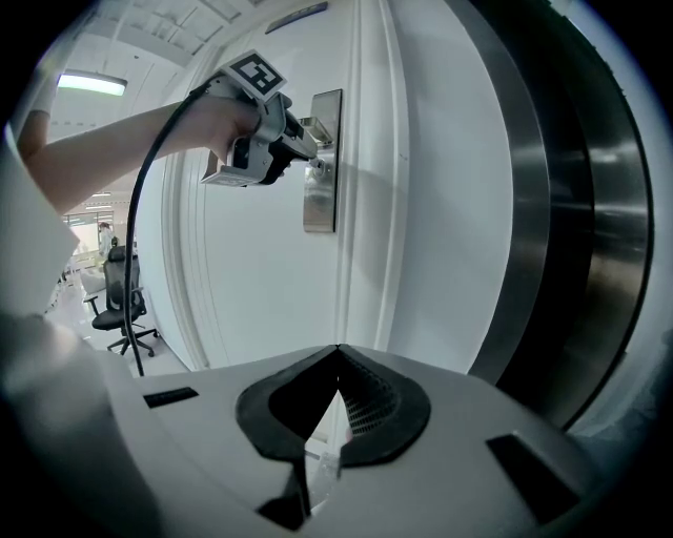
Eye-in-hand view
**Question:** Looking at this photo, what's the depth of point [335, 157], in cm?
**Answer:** 26.6

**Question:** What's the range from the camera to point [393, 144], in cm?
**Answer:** 19.0

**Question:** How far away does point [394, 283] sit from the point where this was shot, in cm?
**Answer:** 22.3

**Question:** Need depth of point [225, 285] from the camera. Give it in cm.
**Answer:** 46.6

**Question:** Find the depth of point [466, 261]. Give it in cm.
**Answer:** 20.5

